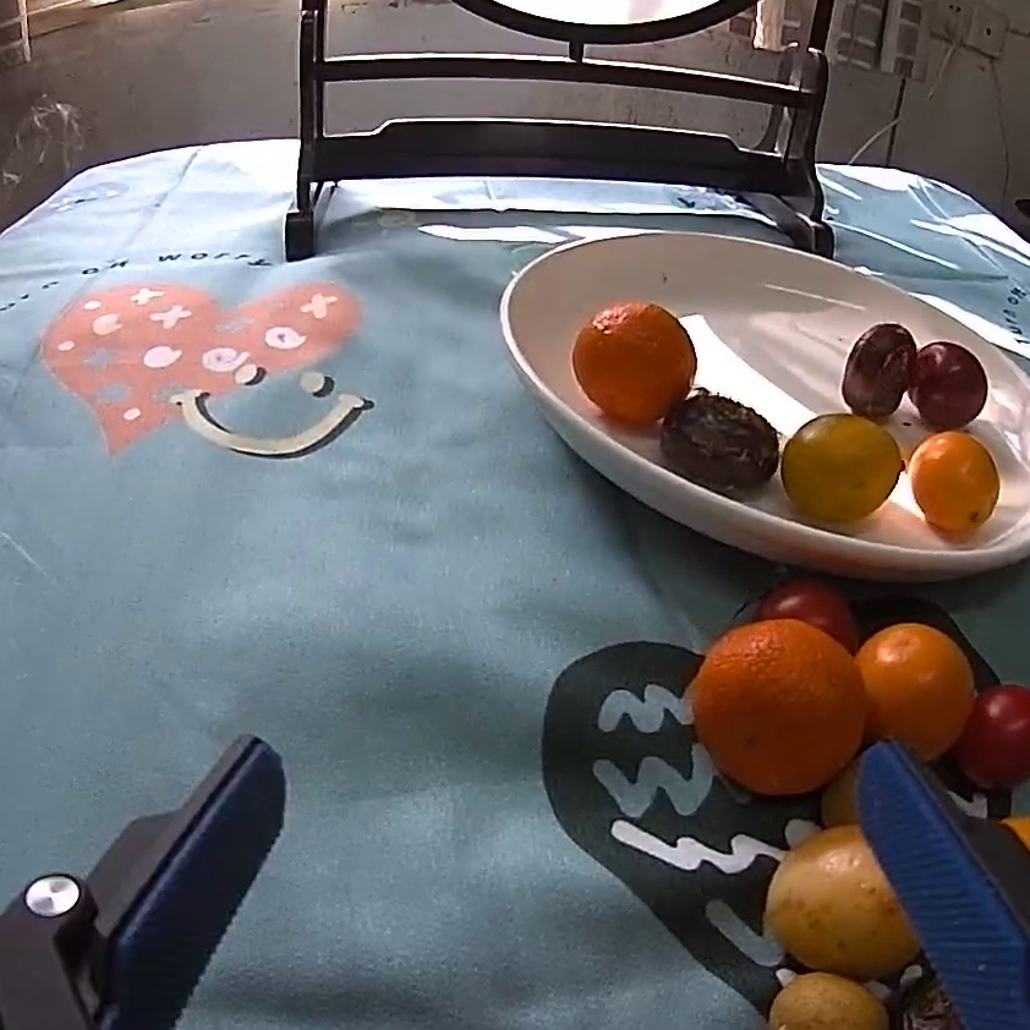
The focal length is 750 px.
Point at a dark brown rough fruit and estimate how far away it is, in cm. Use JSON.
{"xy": [721, 442], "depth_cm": 24.7}
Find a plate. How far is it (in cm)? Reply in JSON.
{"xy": [774, 321], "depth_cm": 37.8}
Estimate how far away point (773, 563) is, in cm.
24.5
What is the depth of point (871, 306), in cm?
37.9
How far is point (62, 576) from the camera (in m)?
0.20
